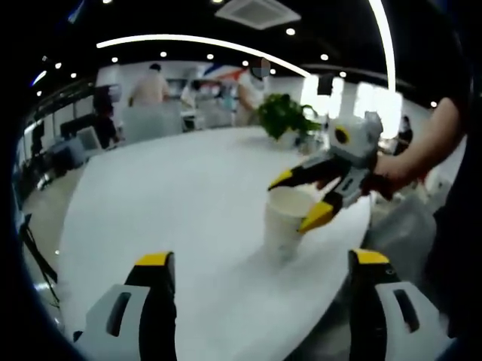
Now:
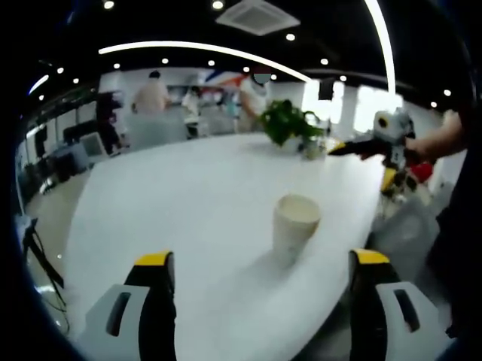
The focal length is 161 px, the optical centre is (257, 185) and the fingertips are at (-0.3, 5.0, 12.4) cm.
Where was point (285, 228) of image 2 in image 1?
[278, 224]
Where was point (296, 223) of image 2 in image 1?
[288, 219]
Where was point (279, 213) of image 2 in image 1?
[271, 208]
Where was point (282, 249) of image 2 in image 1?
[274, 246]
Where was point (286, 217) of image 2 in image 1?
[279, 213]
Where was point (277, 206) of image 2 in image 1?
[269, 201]
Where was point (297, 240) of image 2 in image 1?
[290, 237]
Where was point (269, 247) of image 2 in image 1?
[263, 243]
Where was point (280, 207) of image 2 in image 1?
[273, 203]
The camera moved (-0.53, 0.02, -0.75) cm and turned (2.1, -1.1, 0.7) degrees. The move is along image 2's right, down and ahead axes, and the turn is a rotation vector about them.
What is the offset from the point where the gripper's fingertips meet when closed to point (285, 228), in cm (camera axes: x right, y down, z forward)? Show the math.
Match in image 1: (278, 224)
Lens distortion: small
Corrected for the turn = (278, 224) rotated by (-2.1, 1.1, -0.7) degrees = (282, 230)
Disparity in x = 282 - 285 = -3 px, too small to triangulate
Estimated depth ≈ 21.8 cm
Right of the camera ≈ 4.0 cm
Down from the camera ≈ 6.0 cm
Offset = (right, down, depth) - fingertips = (4.0, 6.0, 21.8) - (-0.3, 5.0, 12.4) = (4.3, 1.0, 9.4) cm
Would the fingertips close on that exact spot? no
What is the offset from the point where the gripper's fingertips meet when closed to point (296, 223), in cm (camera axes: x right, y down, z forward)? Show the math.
Match in image 1: (288, 219)
Lens distortion: small
Corrected for the turn = (288, 219) rotated by (-2.1, 1.1, -0.7) degrees = (292, 225)
Disparity in x = 292 - 296 = -4 px, too small to triangulate
Estimated depth ≈ 20.7 cm
Right of the camera ≈ 5.2 cm
Down from the camera ≈ 5.2 cm
Offset = (right, down, depth) - fingertips = (5.2, 5.2, 20.7) - (-0.3, 5.0, 12.4) = (5.5, 0.2, 8.3) cm
Would the fingertips close on that exact spot? no
